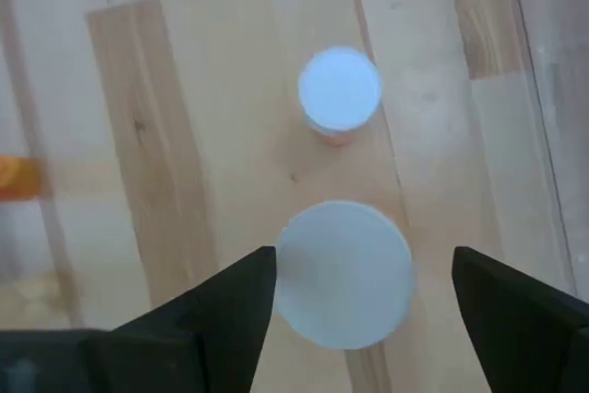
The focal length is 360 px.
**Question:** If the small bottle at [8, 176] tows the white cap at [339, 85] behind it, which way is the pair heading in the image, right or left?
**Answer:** Left.

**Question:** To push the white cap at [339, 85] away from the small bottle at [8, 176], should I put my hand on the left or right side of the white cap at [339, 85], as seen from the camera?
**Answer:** Left.

